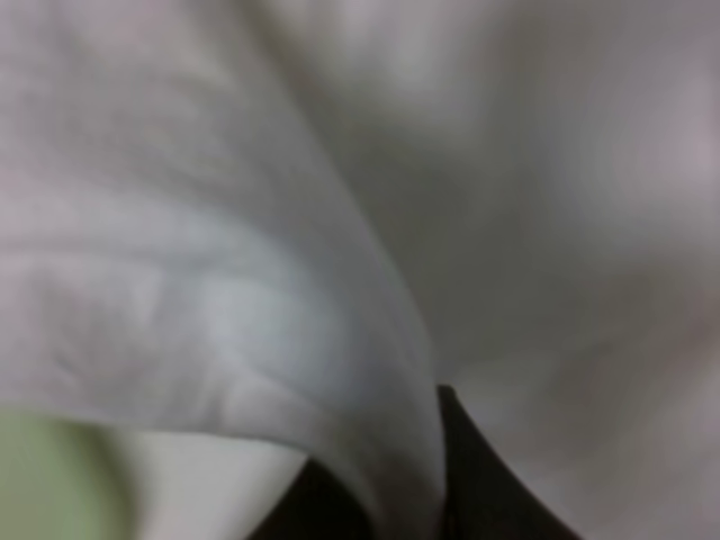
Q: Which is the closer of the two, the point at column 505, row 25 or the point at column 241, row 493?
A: The point at column 505, row 25
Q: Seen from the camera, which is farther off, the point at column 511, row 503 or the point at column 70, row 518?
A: The point at column 70, row 518
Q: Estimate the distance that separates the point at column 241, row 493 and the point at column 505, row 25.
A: Around 5.5 in
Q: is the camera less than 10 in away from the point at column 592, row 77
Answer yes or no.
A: Yes
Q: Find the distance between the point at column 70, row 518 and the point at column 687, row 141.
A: Around 7.4 in
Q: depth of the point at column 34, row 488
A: Around 6.9 in
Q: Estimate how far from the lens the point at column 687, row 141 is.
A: Around 7.0 in
